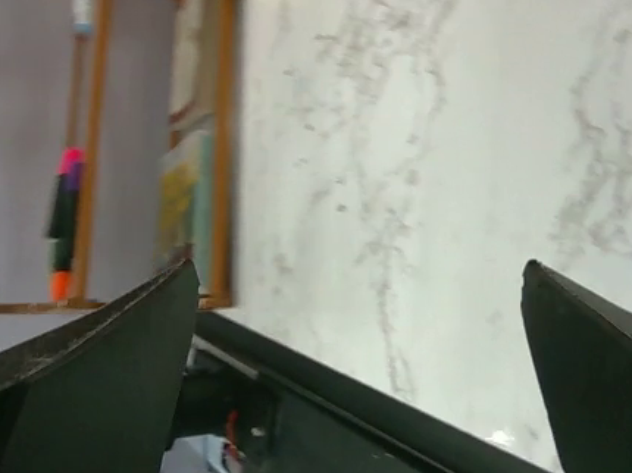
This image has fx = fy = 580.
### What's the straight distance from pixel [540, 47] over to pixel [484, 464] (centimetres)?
About 27.0 cm, straight-line.

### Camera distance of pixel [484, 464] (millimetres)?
I'd say 368 mm.

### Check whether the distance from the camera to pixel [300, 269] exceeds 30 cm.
yes

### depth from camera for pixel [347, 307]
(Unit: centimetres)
49.9 cm, roughly.

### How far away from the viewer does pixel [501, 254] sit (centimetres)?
Close to 36.4 cm.

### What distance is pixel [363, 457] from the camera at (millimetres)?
459 mm.

